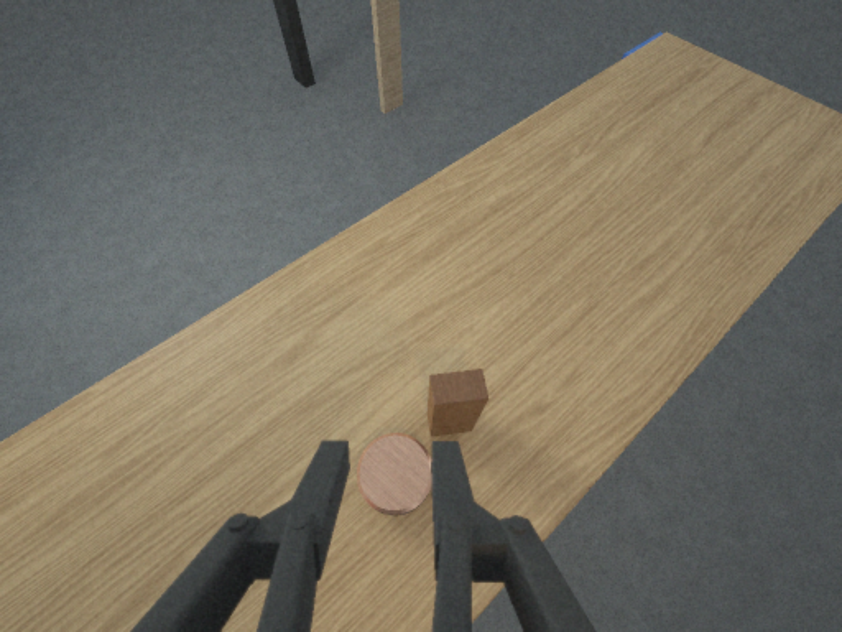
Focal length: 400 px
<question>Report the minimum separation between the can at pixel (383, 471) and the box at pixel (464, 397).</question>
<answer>17mm</answer>
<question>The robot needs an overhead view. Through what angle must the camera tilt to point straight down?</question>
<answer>29°</answer>
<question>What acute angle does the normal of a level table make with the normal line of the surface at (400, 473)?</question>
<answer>0°</answer>
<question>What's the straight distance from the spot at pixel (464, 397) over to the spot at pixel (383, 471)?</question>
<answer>141mm</answer>
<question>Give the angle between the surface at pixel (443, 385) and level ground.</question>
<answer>0°</answer>
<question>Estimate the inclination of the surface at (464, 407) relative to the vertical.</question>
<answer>2°</answer>
